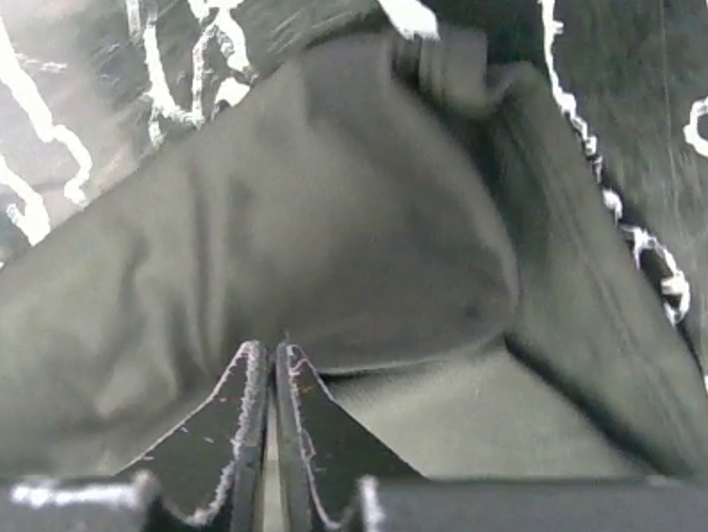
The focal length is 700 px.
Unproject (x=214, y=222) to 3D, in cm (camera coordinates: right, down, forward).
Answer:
(-4.8, -1.5, 23.5)

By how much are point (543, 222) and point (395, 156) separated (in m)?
0.04

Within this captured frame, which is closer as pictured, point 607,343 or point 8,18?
point 607,343

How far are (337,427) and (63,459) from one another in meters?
0.28

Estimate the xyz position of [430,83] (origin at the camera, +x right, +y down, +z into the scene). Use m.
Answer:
(0.020, -0.048, 0.188)

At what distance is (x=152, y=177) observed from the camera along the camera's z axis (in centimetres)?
23.8

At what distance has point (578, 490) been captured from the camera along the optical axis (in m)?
0.04

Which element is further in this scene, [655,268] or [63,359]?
[63,359]

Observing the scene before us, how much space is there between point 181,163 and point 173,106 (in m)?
0.02

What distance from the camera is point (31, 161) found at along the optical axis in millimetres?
264

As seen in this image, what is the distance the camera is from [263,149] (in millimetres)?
216

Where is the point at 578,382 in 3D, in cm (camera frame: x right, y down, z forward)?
(6.6, 3.5, 21.6)

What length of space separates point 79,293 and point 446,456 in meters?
0.15

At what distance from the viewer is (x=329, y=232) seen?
0.22 meters

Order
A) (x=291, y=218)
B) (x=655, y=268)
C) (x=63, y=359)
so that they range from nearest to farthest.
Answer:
(x=655, y=268) → (x=291, y=218) → (x=63, y=359)

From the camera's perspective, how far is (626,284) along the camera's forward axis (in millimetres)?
197

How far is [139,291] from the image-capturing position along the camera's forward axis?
10.23 inches

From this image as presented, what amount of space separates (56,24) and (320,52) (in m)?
0.10

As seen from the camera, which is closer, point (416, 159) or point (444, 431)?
point (416, 159)

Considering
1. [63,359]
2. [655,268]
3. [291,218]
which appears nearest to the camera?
[655,268]

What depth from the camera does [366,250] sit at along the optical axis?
0.22 meters

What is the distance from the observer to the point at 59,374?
0.980 feet

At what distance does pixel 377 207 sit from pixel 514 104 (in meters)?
0.05
